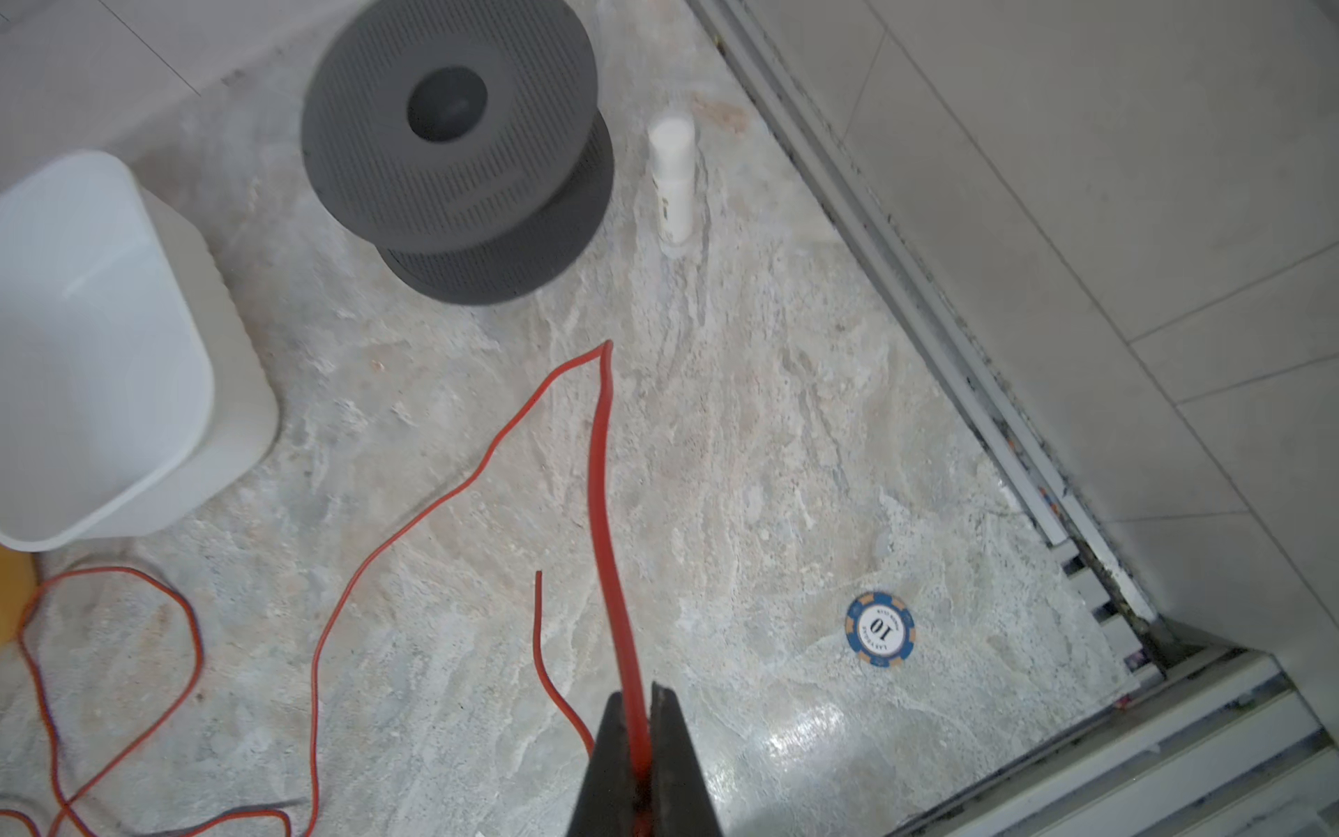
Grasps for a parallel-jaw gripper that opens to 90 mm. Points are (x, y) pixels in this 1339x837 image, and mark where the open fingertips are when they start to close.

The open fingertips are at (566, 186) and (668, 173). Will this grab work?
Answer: No

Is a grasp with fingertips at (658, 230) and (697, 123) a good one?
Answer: Yes

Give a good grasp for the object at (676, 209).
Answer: [[634, 179], [712, 171]]

